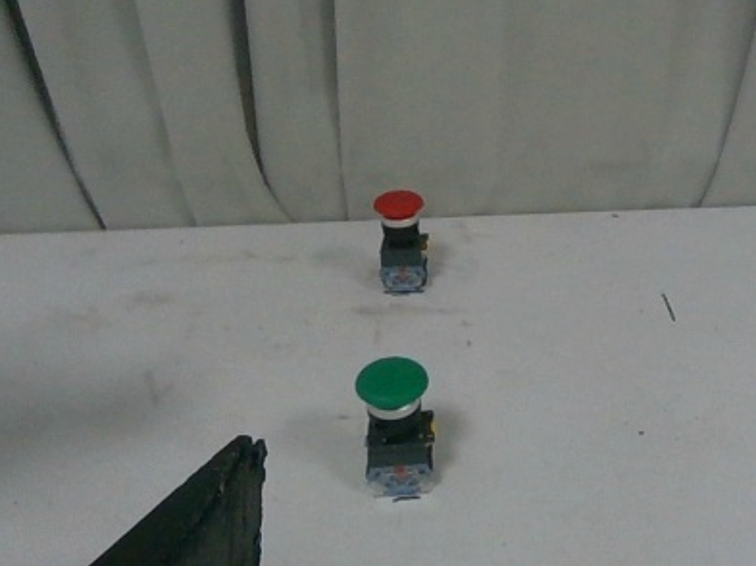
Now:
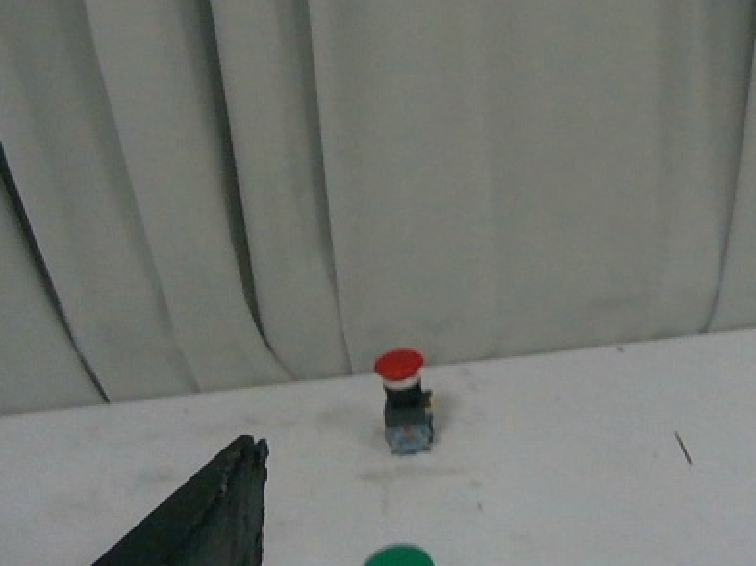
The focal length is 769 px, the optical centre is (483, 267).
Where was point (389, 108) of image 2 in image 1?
out of view
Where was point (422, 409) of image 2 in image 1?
[418, 250]
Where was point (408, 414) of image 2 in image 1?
[404, 254]
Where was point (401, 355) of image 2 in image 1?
[400, 195]
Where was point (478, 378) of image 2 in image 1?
[473, 231]
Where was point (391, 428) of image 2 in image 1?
[386, 267]
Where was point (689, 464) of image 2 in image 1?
[673, 321]
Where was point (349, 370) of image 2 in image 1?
[345, 215]
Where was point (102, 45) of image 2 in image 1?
out of view
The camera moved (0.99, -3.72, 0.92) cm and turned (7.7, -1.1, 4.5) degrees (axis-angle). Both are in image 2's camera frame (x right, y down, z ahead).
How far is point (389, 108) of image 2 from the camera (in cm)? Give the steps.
In image 1: out of view, so can't triangulate
Depth ≈ 58.6 cm
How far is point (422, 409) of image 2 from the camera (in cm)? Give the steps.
In image 1: (418, 250)
Lens distortion: small
Corrected for the turn = (418, 250) rotated by (-7.7, 1.1, -4.5) degrees = (435, 358)
Disparity in y = 358 - 409 = -51 px
Pixels from centre = 358 - 267 = 91 px
Depth = (focal length · move down - pixels from centre · move ahead) / disparity = (769 · (-3.72) - 91 · 0.92) / (-51) = (-2860.68 - 83.72) / (-51) = -2944.4 / (-51) = 57.7 cm
